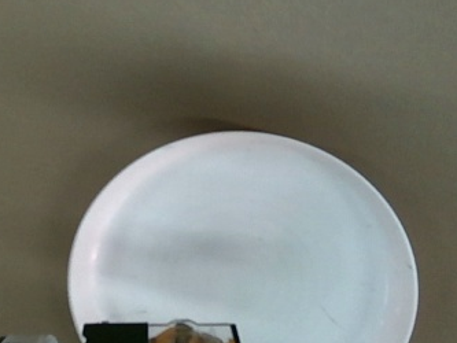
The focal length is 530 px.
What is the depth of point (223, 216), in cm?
29.4
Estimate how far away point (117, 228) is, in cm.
30.2
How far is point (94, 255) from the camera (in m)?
0.304
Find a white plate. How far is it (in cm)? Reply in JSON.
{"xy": [255, 232], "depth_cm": 29.4}
